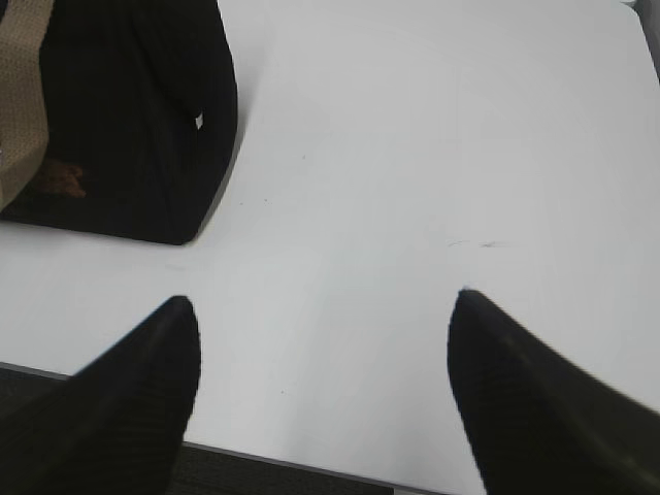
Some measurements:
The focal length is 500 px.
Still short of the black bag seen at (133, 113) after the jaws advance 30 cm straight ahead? No
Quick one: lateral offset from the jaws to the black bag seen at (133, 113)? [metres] Left by 0.109 m
